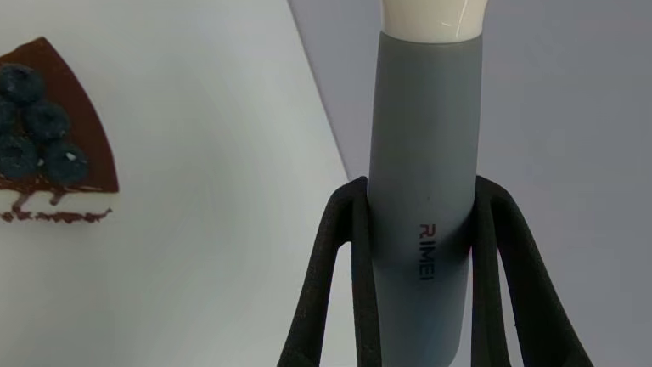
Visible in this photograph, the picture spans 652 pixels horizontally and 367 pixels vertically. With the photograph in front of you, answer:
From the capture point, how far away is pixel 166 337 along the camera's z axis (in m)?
0.288

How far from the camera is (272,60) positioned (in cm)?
41.0

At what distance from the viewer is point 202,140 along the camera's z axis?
34.7 cm

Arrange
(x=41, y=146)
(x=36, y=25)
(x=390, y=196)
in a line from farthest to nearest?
(x=36, y=25) > (x=41, y=146) > (x=390, y=196)

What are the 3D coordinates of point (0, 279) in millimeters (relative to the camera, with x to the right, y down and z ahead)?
(-144, 43, 250)

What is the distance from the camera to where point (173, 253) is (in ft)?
1.009

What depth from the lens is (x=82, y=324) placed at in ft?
0.867

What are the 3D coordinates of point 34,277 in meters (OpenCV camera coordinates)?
(-0.134, 0.044, 0.259)

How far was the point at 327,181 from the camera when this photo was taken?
40.5 centimetres

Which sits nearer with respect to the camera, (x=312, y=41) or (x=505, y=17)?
(x=505, y=17)

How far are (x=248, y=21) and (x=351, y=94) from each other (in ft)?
0.319

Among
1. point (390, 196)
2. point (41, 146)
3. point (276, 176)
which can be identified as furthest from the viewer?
point (276, 176)

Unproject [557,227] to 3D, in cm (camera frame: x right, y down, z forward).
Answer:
(11.5, 2.2, 26.3)

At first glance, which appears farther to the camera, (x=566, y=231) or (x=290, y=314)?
(x=290, y=314)

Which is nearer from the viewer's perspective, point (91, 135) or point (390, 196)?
point (390, 196)

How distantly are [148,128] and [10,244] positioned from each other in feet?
0.325

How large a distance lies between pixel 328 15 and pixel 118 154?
167mm

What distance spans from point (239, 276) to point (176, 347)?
0.188ft

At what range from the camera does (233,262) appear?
0.330 meters

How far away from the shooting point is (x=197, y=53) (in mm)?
367

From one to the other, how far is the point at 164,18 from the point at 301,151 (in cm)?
12.3

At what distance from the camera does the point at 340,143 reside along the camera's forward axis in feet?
1.292
